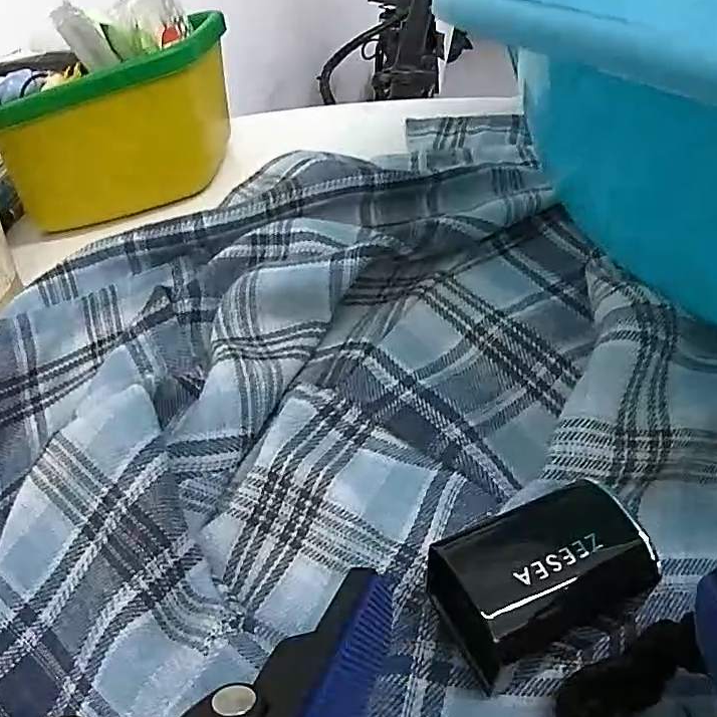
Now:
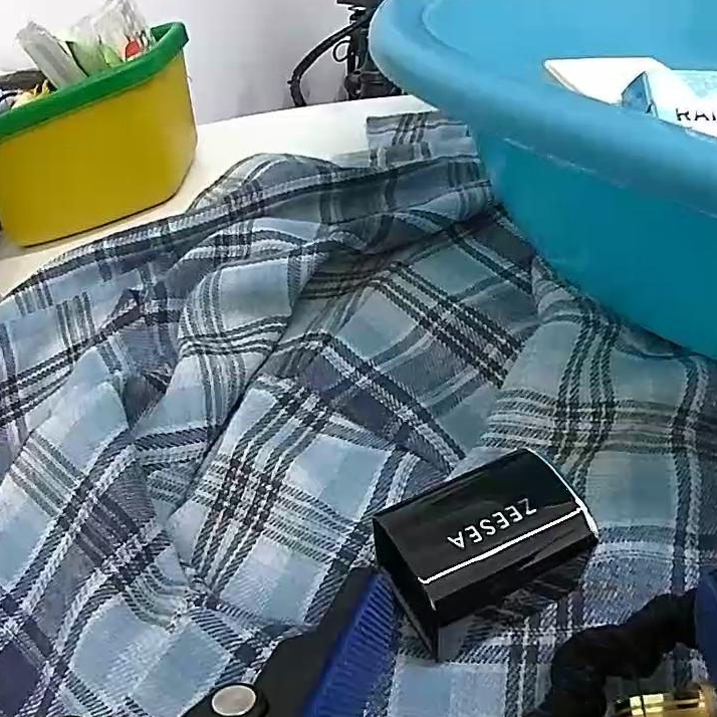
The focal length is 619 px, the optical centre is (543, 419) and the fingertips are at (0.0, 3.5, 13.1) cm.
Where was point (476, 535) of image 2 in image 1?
[542, 571]
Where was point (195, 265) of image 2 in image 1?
[230, 264]
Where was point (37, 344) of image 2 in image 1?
[60, 338]
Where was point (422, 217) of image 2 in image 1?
[467, 223]
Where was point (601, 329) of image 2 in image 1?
[658, 345]
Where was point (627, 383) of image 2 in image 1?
[682, 408]
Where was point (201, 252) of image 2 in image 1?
[236, 250]
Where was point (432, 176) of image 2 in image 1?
[476, 182]
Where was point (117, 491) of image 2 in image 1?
[149, 502]
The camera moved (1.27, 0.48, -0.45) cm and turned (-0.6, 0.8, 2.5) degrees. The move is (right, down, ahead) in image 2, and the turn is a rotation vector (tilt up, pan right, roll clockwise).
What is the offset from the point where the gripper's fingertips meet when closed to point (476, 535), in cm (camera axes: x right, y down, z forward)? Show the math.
Match in image 1: (542, 571)
Lens distortion: small
With the camera's turn undone = (542, 571) rotated by (0.6, -0.8, -2.5) degrees = (540, 564)
Shift in x = 540 - 476 = 64 px
Pixels from centre = 540 - 543 = -3 px
Depth = (focal length × move right - pixels from centre × move ahead) / shift = (619 × 1.27 - (-3) × (-0.45)) / 64 = (786.13 - 1.35) / 64 = 784.78 / 64 = 12.3 cm
Right of the camera = (x - centre x) × depth / focal length = (476 - 543) × 12.3 / 619 = -1.3 cm
Down from the camera = (y - centre y) × depth / focal length = (535 - 419) × 12.3 / 619 = 2.3 cm
Offset = (right, down, depth) - fingertips = (-1.3, 2.3, 12.3) - (0.0, 3.5, 13.1) = (-1.3, -1.2, -0.8) cm
Between the fingers? maybe
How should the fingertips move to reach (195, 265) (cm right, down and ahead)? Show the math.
Match in image 1: (230, 264)
Lens distortion: too large to triangulate
Depth by eye ≈ 20.4 cm
Right of the camera ≈ -13.3 cm
Down from the camera ≈ -5.9 cm
Offset = (right, down, depth) - fingertips = (-13.3, -5.9, 20.4) - (0.0, 3.5, 13.1) = (-13.3, -9.4, 7.3) cm
Between the fingers? no
